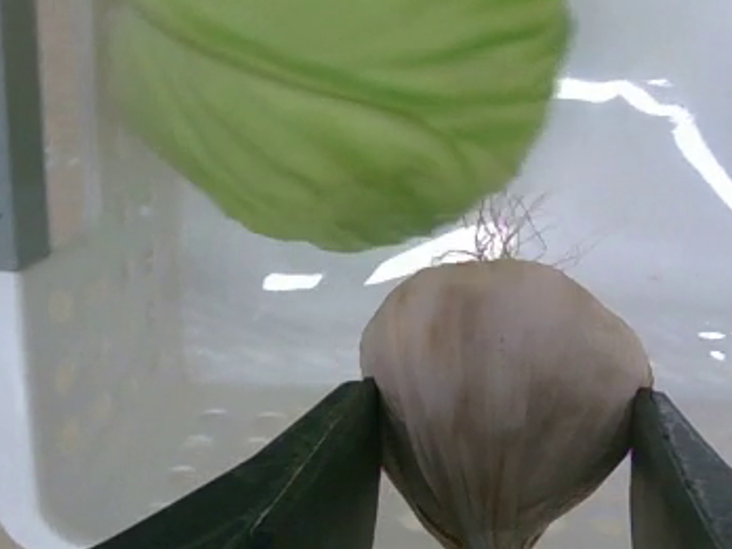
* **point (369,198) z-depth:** 19 cm
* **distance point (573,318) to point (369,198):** 7 cm
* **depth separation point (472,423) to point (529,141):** 7 cm
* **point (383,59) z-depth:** 17 cm
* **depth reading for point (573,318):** 14 cm
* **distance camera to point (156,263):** 26 cm
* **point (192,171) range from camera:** 20 cm
